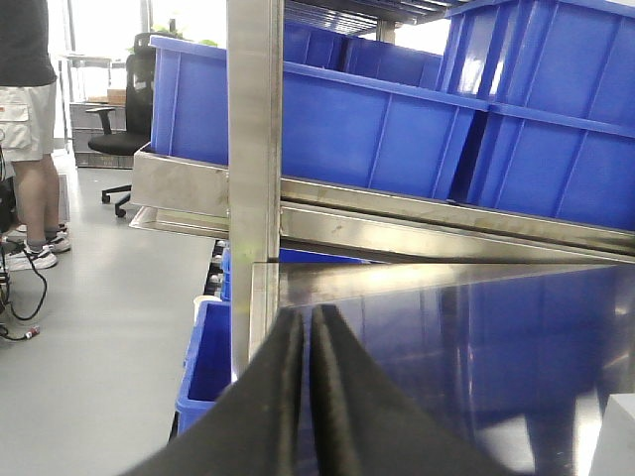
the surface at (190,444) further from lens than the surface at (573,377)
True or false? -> False.
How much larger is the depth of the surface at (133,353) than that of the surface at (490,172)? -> About 42.4 in.
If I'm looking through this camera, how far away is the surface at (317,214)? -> About 25.5 in.
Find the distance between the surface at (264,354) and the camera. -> About 3.7 in.
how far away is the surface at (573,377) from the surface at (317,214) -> About 13.5 in.
